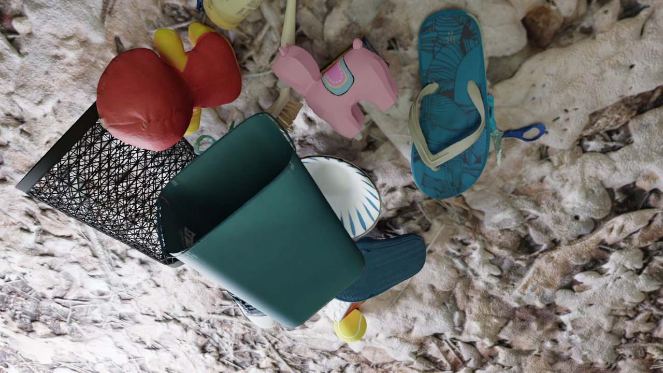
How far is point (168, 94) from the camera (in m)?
0.58
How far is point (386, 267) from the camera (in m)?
0.78
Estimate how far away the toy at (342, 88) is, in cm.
62.2
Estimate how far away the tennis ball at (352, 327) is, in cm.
94.6
